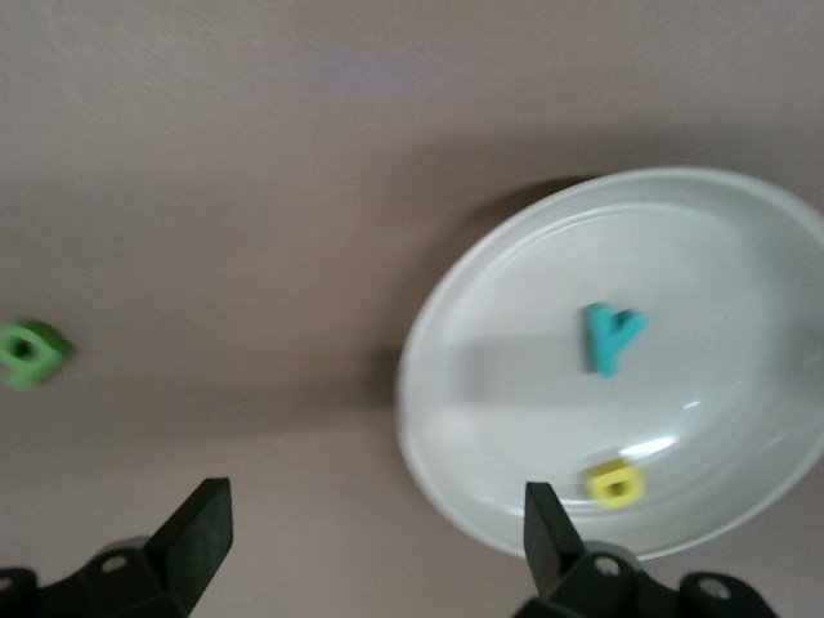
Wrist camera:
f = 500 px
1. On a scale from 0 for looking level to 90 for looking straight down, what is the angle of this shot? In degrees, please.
68 deg.
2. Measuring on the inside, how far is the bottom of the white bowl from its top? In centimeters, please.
2.0 cm.
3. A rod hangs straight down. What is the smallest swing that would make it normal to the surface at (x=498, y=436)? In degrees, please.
8 deg.
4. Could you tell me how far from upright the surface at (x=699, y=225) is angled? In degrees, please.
67 deg.
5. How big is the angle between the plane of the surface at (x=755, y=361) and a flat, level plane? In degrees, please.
17 deg.
